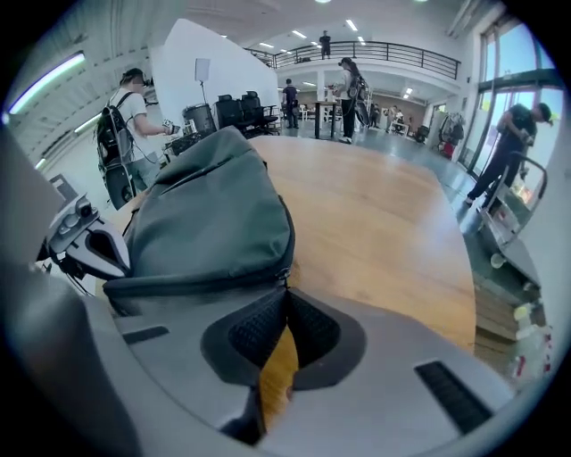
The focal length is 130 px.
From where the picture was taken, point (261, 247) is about 0.127 meters away.
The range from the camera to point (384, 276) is 0.149 meters.
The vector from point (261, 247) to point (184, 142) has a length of 1.701 meters.
